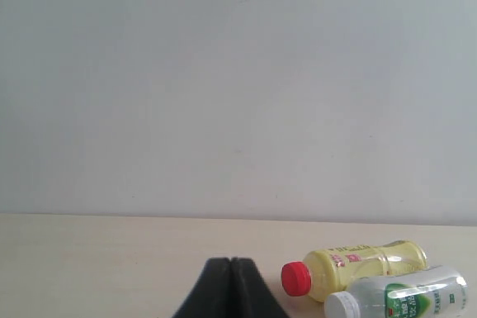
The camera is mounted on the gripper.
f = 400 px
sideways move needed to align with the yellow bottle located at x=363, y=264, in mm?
Right 165 mm.
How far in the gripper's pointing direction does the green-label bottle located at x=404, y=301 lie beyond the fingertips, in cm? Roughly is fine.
27 cm.
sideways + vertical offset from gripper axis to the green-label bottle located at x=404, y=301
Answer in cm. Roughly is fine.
Right 19 cm and down 21 cm.
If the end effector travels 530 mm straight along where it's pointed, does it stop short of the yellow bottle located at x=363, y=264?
No.
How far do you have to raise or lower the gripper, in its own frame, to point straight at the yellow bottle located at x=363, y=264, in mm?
Down 205 mm.
